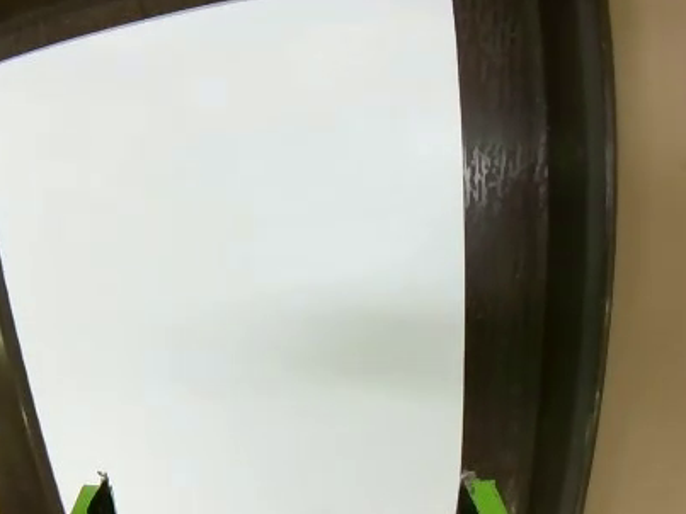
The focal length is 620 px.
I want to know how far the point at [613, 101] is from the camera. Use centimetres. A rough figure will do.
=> Approximately 15 cm.
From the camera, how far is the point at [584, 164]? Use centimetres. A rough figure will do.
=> Approximately 17 cm.
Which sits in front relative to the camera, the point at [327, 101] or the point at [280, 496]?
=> The point at [327, 101].
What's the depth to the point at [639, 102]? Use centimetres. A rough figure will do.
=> Approximately 17 cm.
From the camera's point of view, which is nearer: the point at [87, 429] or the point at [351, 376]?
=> The point at [351, 376].
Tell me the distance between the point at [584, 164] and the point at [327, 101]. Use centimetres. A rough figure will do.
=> Approximately 8 cm.
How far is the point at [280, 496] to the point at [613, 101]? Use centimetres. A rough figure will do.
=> Approximately 20 cm.
